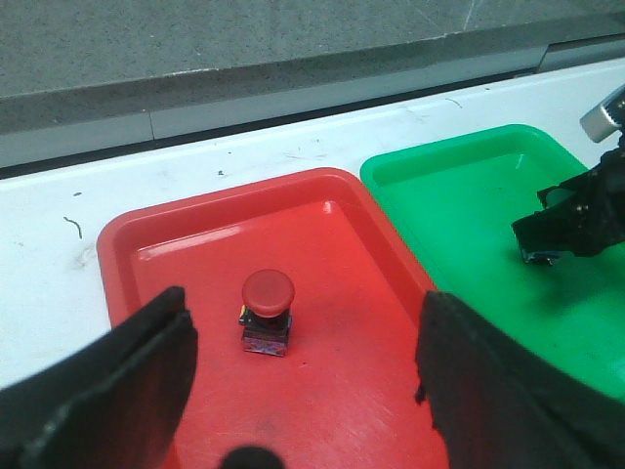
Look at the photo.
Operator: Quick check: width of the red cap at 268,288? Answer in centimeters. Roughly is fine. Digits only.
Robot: 4
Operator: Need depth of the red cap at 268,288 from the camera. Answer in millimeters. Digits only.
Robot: 349
